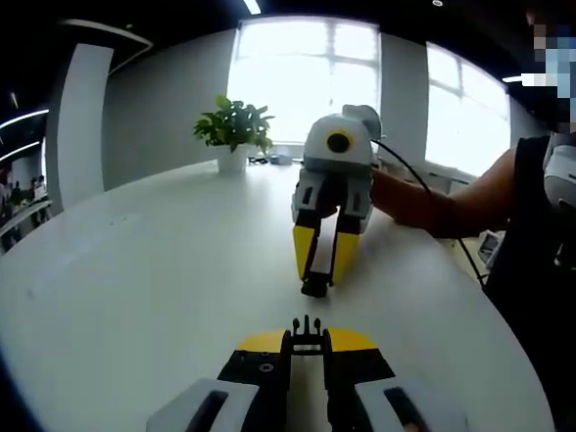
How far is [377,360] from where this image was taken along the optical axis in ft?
0.211

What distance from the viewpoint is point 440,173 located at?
2.015 m

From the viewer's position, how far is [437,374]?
83 millimetres

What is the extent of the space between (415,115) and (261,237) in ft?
8.221

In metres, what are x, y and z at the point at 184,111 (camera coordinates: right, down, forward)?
(-1.276, -1.305, 2.093)

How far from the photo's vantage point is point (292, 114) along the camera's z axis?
2142mm

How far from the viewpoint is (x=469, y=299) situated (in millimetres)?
148

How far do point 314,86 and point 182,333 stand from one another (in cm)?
247.4

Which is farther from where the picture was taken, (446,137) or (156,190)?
(446,137)

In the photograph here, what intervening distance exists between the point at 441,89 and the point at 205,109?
2903mm

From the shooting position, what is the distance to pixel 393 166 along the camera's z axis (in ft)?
6.300

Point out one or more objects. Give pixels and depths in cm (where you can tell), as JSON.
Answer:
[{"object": "white table", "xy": [156, 281], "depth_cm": 18.0}, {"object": "cable", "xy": [414, 174]}, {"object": "potted plant", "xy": [234, 133], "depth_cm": 79.0}]

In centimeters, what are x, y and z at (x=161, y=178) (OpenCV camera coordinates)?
(-58.9, -18.3, 82.6)

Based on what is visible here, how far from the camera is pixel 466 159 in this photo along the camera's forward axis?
6.262 ft

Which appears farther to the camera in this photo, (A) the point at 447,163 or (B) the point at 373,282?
(A) the point at 447,163

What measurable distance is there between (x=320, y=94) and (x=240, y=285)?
93.45 inches

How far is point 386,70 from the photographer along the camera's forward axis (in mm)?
1765

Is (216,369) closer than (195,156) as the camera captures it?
Yes
